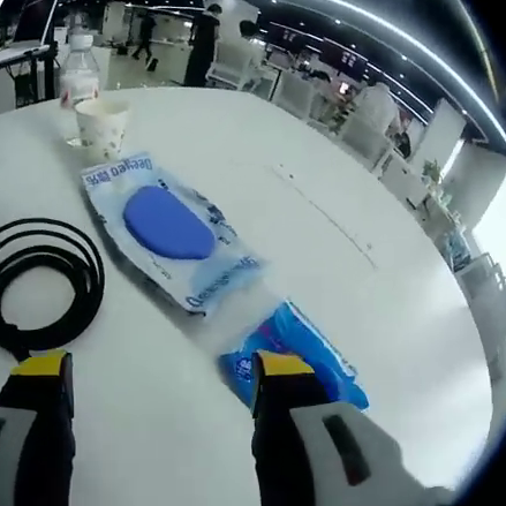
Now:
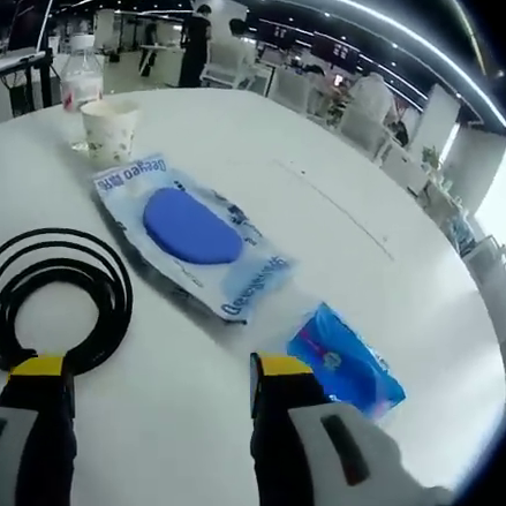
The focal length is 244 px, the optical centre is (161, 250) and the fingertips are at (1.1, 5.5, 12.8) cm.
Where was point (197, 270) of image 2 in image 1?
[168, 264]
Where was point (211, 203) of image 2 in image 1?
[191, 202]
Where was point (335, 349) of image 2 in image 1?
[294, 349]
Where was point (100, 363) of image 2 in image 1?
[72, 340]
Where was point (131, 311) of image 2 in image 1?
[102, 294]
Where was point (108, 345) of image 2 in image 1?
[80, 323]
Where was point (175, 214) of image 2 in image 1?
[156, 211]
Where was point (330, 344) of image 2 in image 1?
[288, 342]
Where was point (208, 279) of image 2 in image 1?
[177, 272]
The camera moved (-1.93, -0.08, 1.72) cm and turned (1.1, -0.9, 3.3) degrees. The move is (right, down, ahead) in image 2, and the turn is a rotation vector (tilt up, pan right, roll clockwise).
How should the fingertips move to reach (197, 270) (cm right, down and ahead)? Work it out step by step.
In image 1: (168, 264)
Lens distortion: small
With the camera's turn undone = (168, 264) rotated by (-1.1, 0.9, -3.3) degrees = (173, 268)
Shift in x = 173 - 197 = -24 px
Pixels from centre = 173 - 161 = 12 px
Depth = (focal length * move right - pixels from centre * move ahead) / shift = (244 * (-1.93) - 12 * 1.72) / (-24) = (-470.92 - 20.64) / (-24) = -491.56 / (-24) = 20.5 cm
Right of the camera = (x - centre x) * depth / focal length = (197 - 161) * 20.5 / 244 = 3.0 cm
Down from the camera = (y - centre y) * depth / focal length = (270 - 250) * 20.5 / 244 = 1.7 cm
Offset = (right, down, depth) - fingertips = (3.0, 1.7, 20.5) - (1.1, 5.5, 12.8) = (1.9, -3.8, 7.7) cm
If I closed now, would that point be between the fingertips? no
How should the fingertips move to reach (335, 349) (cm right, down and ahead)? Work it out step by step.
In image 1: (294, 349)
Lens distortion: too large to triangulate
Depth by eye ≈ 13.9 cm
Right of the camera ≈ 13.2 cm
Down from the camera ≈ 7.5 cm
Offset = (right, down, depth) - fingertips = (13.2, 7.5, 13.9) - (1.1, 5.5, 12.8) = (12.1, 2.0, 1.1) cm
If I closed now, would that point be between the fingertips? no
